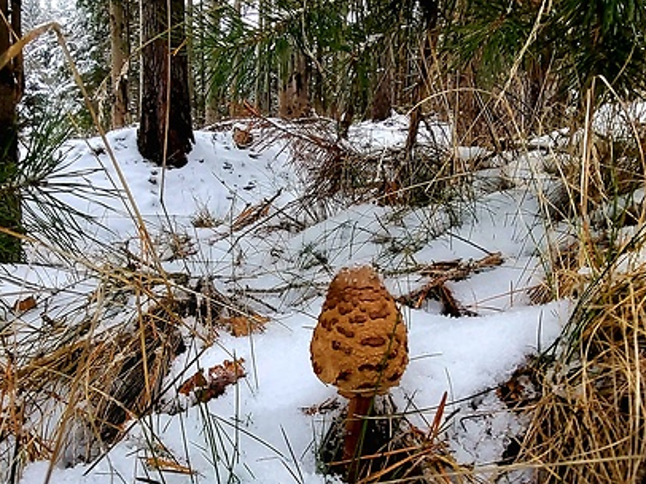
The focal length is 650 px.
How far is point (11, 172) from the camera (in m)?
0.503
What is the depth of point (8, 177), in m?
0.506
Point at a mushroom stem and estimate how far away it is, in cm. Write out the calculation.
Location: (355, 435)
Endpoints: (350, 481), (360, 395)
Size in the image = sqrt((360 - 350)**2 + (481 - 395)**2) = 87 px
Physical size ~ 4.5 cm
Distance = focal length * physical size / size in the image = 650 * 4.5 / 87 = 33.6 cm
